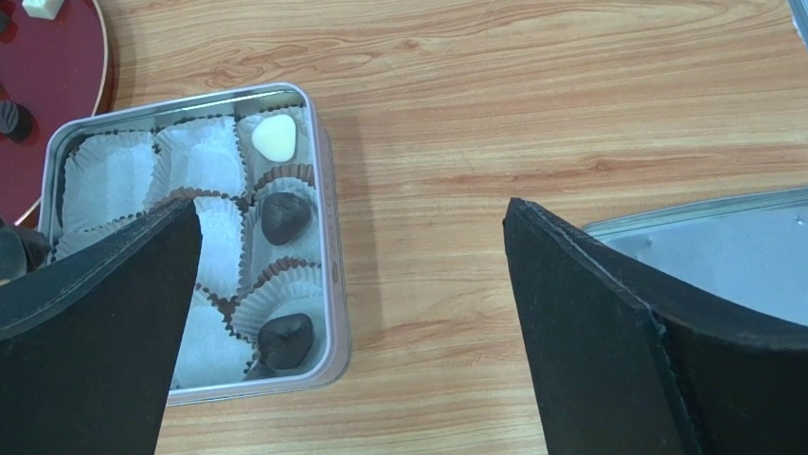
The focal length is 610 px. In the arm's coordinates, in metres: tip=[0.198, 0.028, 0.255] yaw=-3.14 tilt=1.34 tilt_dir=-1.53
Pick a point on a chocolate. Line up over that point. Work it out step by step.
Chocolate: at (286, 217)
Going straight down, the gripper lands at: (419, 348)
Gap right in the image ≈ -0.079 m
Gap up in the image ≈ 0.079 m
Image right, in the arm's axes = (cos(yaw), sin(yaw)) = (cos(-3.14), sin(-3.14)) = (-1.000, -0.002)
Image up, in the arm's axes = (-sin(yaw), cos(yaw)) = (0.002, -1.000)
Move = gap right · image right + gap up · image up = -0.079 · (-1.000, -0.002) + 0.079 · (0.002, -1.000) = (0.079, -0.079) m
Target = tip + move = (0.198, 0.028) + (0.079, -0.079) = (0.277, -0.051) m
Distance to move = √(0.079² + (-0.079)²) = 0.112 m
Lined up to begin with (within 0.02 m)? 0.112 ≥ 0.02, so no
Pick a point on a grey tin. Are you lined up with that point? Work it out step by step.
Grey tin: at (56, 177)
Going straight down, the gripper lands at: (419, 348)
Gap right in the image ≈ -0.235 m
Gap up in the image ≈ 0.108 m
Image right, in the arm's axes = (cos(yaw), sin(yaw)) = (cos(-3.14), sin(-3.14)) = (-1.000, -0.002)
Image up, in the arm's axes = (-sin(yaw), cos(yaw)) = (0.002, -1.000)
Move = gap right · image right + gap up · image up = -0.235 · (-1.000, -0.002) + 0.108 · (0.002, -1.000) = (0.235, -0.108) m
Target = tip + move = (0.198, 0.028) + (0.235, -0.108) = (0.433, -0.080) m
Distance to move = √(0.235² + (-0.108)²) = 0.259 m
Lined up (within 0.02 m)? 0.259 ≥ 0.02, so no
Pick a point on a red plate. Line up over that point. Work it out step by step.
Red plate: at (60, 75)
Going straight down, the gripper lands at: (419, 348)
Gap right in the image ≈ -0.283 m
Gap up in the image ≈ 0.219 m
Image right, in the arm's axes = (cos(yaw), sin(yaw)) = (cos(-3.14), sin(-3.14)) = (-1.000, -0.002)
Image up, in the arm's axes = (-sin(yaw), cos(yaw)) = (0.002, -1.000)
Move = gap right · image right + gap up · image up = -0.283 · (-1.000, -0.002) + 0.219 · (0.002, -1.000) = (0.283, -0.218) m
Target = tip + move = (0.198, 0.028) + (0.283, -0.218) = (0.481, -0.190) m
Distance to move = √(0.283² + (-0.218)²) = 0.357 m
Lined up to begin with (within 0.02 m)? 0.357 ≥ 0.02, so no
